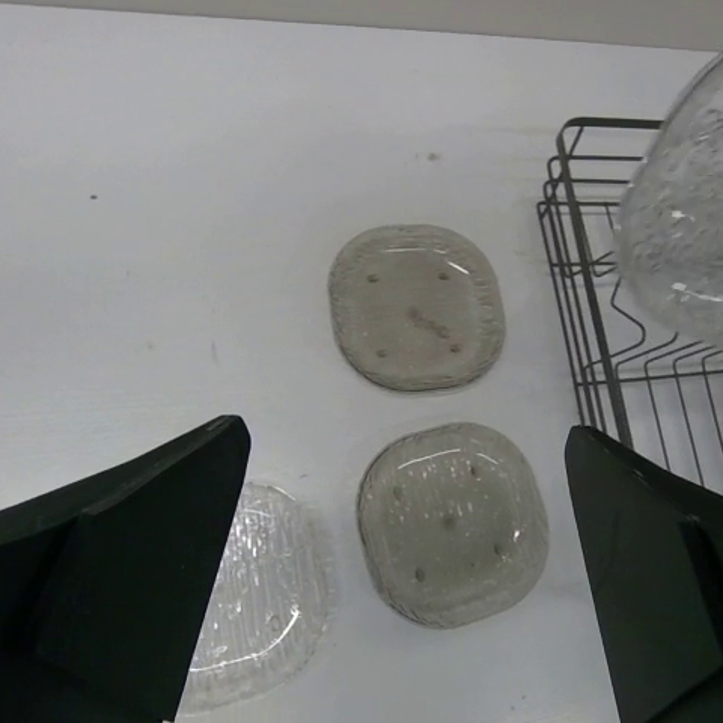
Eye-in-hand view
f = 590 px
<question>20 cm forward along the gripper axis — would that still leave it short of the tan plate seen at [416, 300]? Yes or no?</question>
<answer>Yes</answer>
